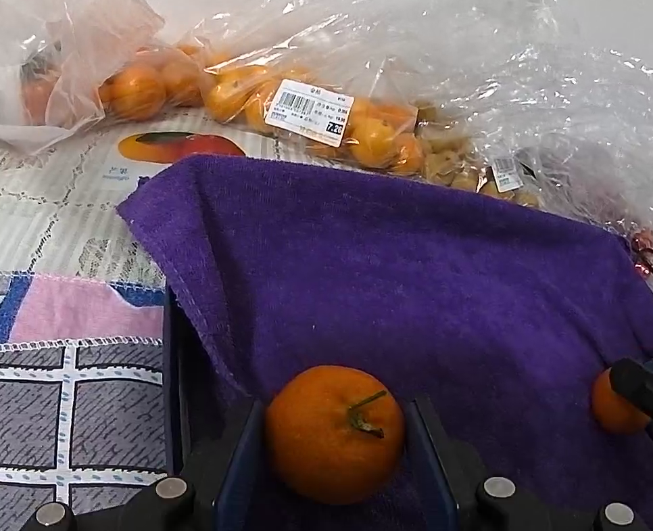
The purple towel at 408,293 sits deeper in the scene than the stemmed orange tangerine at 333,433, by 4.0 in.
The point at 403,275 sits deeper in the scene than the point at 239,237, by 1.2 in.
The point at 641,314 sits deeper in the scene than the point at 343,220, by 1.3 in.
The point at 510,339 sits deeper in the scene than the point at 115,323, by 2.3 in.
